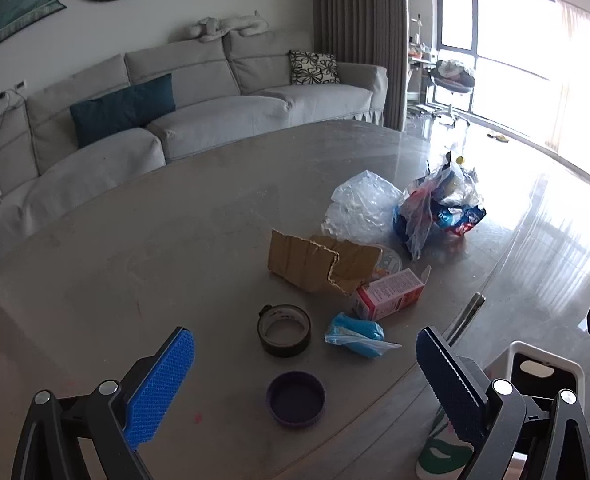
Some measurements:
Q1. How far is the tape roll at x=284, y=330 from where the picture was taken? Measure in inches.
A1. 9.9 in

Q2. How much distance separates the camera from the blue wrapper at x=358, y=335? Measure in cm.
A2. 21.6 cm

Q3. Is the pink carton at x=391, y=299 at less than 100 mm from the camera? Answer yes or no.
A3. no

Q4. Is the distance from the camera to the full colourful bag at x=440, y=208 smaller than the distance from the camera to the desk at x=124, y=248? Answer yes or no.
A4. yes

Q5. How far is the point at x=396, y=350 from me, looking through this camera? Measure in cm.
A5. 22.6 cm

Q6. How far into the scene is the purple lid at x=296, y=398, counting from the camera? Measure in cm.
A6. 19.6 cm

